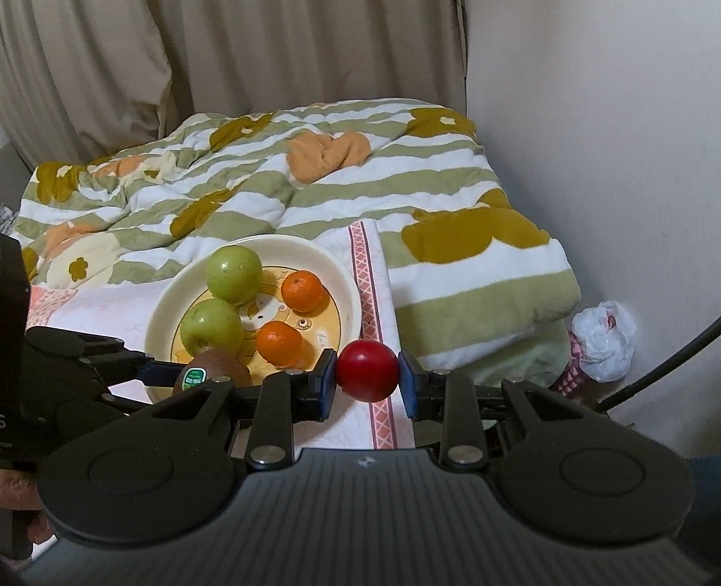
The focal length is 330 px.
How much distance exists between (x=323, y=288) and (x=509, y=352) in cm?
34.8

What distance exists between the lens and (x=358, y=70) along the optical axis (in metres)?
1.180

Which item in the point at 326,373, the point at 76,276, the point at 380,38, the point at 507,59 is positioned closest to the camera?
the point at 326,373

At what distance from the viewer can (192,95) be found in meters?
1.114

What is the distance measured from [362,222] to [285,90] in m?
1.132

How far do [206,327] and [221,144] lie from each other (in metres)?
0.960

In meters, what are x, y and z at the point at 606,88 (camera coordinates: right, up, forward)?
(0.455, 0.356, 0.435)

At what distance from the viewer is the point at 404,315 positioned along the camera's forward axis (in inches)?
18.02

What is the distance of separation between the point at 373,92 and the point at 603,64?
39.74 inches

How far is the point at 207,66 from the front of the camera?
3.397ft

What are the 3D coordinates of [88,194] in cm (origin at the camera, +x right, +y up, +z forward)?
(-91.1, 27.3, 80.5)

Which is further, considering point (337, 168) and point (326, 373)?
point (337, 168)

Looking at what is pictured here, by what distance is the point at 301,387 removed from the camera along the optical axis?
0.333 ft

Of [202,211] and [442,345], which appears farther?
[202,211]

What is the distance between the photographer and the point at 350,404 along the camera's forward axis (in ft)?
0.799

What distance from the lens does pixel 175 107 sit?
1.107m

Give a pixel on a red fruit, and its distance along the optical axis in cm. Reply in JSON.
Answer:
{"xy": [367, 370], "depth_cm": 12.8}

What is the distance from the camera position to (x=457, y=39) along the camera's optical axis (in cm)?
97.1
